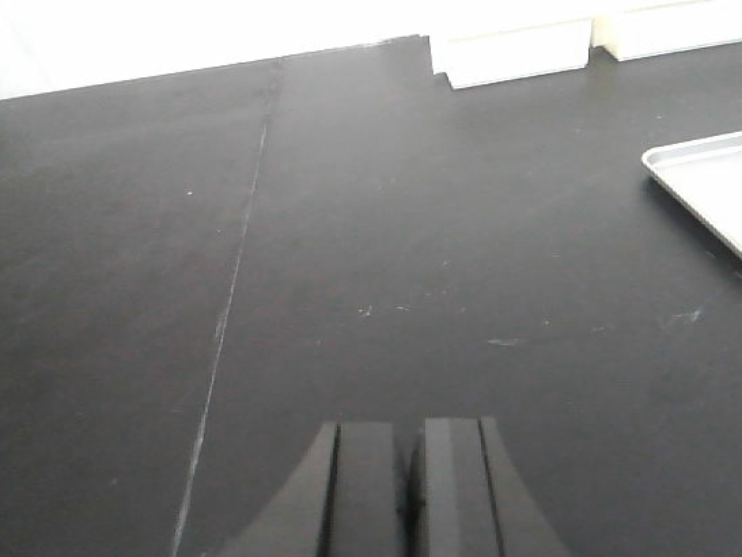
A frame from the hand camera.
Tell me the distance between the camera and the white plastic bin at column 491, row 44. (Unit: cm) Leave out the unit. 59.3
